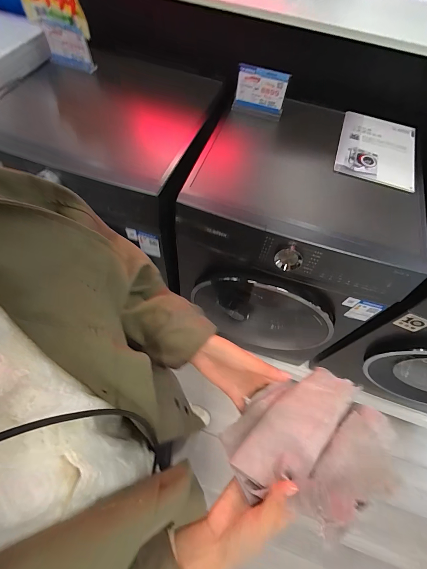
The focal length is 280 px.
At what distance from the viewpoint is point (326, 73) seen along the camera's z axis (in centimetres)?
89.3

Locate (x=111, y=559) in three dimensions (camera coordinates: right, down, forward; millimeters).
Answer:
(-69, 187, 189)

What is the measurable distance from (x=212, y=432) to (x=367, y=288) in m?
1.001

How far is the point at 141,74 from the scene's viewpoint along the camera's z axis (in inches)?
41.10

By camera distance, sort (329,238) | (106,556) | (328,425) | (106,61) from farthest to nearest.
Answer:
(106,61), (329,238), (328,425), (106,556)

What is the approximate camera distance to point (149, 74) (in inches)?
41.02

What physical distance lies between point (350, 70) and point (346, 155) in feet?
1.076

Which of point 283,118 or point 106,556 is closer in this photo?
point 106,556

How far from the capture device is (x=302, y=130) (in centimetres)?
84.6

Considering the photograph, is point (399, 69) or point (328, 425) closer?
point (328, 425)

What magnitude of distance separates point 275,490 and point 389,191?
0.745 meters

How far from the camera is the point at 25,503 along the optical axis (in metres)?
0.189

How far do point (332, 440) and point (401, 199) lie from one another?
2.132ft

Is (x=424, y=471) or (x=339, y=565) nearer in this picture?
(x=339, y=565)

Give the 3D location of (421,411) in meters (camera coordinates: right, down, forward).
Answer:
(0.957, 0.586, 1.275)

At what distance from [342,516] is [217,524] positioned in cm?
12.8

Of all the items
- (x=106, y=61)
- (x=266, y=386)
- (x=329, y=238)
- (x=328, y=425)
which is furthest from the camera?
(x=106, y=61)

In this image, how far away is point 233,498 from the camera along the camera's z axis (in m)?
0.298

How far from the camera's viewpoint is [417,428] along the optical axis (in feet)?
4.681

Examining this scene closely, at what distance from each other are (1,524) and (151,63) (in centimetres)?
127.8

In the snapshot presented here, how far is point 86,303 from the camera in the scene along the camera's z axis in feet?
0.842

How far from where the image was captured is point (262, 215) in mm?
636

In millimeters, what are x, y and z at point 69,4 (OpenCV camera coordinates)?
(-422, -823, 815)
